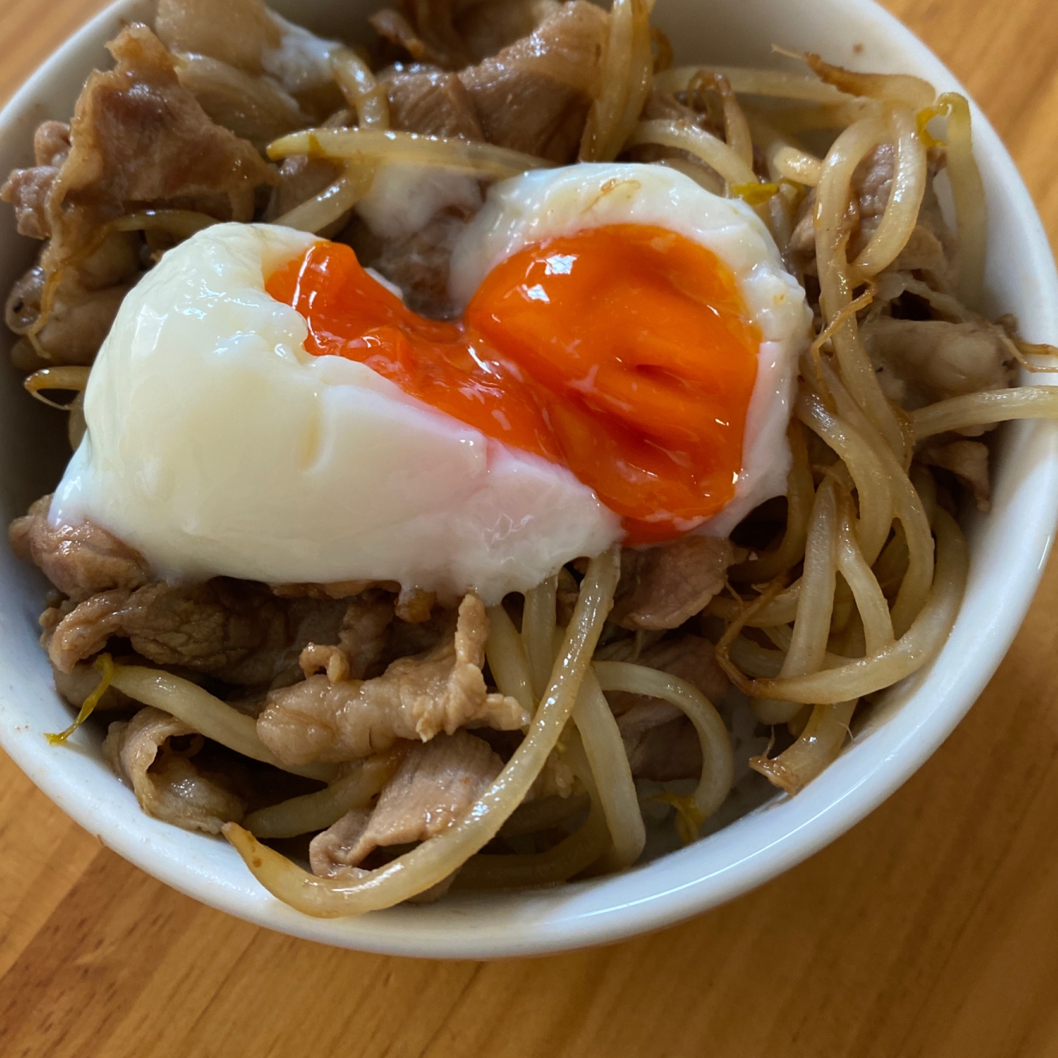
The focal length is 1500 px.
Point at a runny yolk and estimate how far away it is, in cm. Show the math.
Pixel: (567, 359)
Endpoints: (270, 278), (744, 412)
Size in the image = √((744 - 270)² + (412 - 278)²) = 493 px
True size ≈ 5.5 cm
Depth = focal length × true size / size in the image = 1500 × 5.5 / 493 = 16.7 cm
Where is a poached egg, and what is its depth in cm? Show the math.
Pixel: (448, 413)
Endpoints: (71, 464), (805, 337)
Size in the image = √((805 - 71)² + (464 - 337)²) = 745 px
True size ≈ 8.2 cm
Depth = focal length × true size / size in the image = 1500 × 8.2 / 745 = 16.5 cm
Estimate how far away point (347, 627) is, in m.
0.163
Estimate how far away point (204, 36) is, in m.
0.184
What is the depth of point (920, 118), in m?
0.172
